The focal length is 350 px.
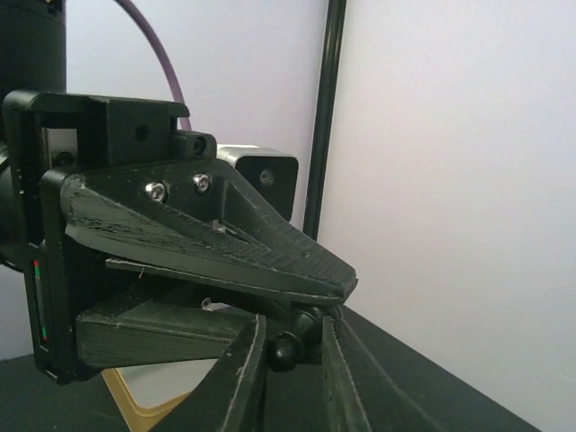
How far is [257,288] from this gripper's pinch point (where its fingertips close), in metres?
0.02

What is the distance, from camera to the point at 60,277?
0.10 meters

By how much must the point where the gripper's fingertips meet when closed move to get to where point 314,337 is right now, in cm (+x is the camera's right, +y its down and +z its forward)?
(0.5, -0.1, -0.2)

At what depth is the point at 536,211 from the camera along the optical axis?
508mm

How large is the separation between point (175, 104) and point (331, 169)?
747 mm

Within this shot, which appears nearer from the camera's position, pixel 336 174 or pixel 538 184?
pixel 538 184

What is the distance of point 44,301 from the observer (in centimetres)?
10.9

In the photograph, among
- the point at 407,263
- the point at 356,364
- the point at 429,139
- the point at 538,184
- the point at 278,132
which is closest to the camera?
the point at 356,364

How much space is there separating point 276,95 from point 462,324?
587 millimetres

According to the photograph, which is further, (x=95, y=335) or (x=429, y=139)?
(x=429, y=139)

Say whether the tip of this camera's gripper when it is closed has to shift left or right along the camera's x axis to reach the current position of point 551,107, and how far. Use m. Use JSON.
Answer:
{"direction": "right", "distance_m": 0.368}

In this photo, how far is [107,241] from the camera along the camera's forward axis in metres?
0.10

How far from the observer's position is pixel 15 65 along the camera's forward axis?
0.462 feet

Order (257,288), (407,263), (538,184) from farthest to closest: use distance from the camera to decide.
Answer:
1. (407,263)
2. (538,184)
3. (257,288)

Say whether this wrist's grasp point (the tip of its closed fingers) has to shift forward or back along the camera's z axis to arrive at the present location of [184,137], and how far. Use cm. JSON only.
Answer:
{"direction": "forward", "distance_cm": 3.6}

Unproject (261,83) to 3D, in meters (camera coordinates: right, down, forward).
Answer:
(-0.049, -0.286, 0.750)

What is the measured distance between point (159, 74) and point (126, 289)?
2.003ft

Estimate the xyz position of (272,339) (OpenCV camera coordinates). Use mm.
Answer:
(-3, 32, 91)

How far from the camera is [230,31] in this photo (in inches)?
26.88

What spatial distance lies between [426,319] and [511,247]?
0.712 ft

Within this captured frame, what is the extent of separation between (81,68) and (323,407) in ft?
2.10

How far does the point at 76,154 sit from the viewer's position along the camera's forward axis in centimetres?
11.0

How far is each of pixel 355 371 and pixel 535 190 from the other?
571mm

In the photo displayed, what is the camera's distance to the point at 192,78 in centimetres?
66.3

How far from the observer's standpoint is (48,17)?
0.15 metres

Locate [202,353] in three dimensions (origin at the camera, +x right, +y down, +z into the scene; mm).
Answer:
(-24, 40, 102)

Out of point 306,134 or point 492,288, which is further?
point 306,134
